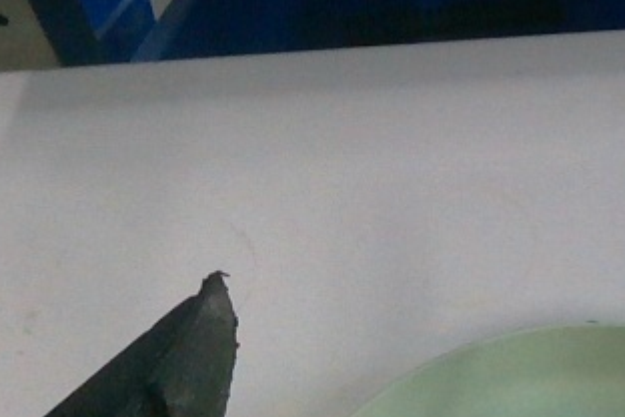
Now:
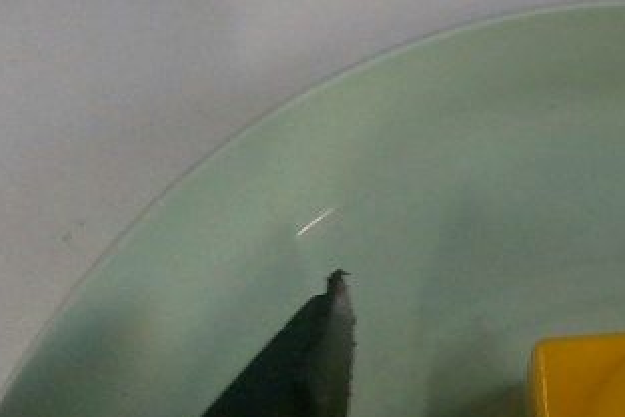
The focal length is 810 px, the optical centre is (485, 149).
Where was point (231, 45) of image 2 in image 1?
[353, 350]
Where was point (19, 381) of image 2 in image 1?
out of view
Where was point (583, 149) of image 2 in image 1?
[559, 410]
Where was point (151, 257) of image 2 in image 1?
out of view
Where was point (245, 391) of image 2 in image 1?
on the gripper
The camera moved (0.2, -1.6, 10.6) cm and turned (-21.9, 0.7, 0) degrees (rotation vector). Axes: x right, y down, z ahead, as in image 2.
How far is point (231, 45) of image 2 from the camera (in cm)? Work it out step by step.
Match in image 1: (353, 350)
Lens distortion: small
Corrected for the turn = (353, 350) rotated by (21.9, -0.7, 0) degrees = (345, 36)
Disparity in x = 345 - 231 = 114 px
Pixels from centre = 345 - 485 = -140 px
Depth = (focal length · move right - pixels from centre · move ahead) / disparity = (810 · 0.2 - (-140) · 10.6) / 114 = (162 - (-1484)) / 114 = 1646 / 114 = 14.4 cm
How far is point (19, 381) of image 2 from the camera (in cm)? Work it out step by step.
Match in image 1: out of view, so can't triangulate
Estimated depth ≈ 9.7 cm
